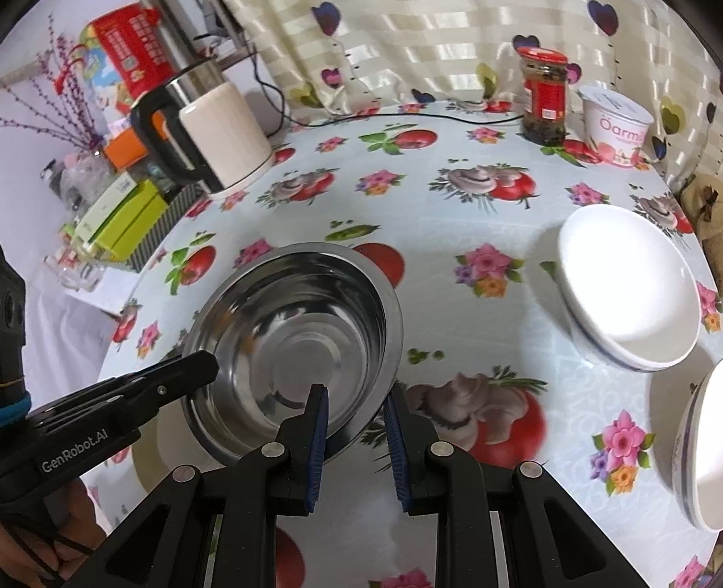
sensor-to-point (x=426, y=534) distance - 5.2 inches
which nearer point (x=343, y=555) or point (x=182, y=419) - point (x=343, y=555)
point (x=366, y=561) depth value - 5.1 inches
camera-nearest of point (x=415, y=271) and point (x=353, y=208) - point (x=415, y=271)
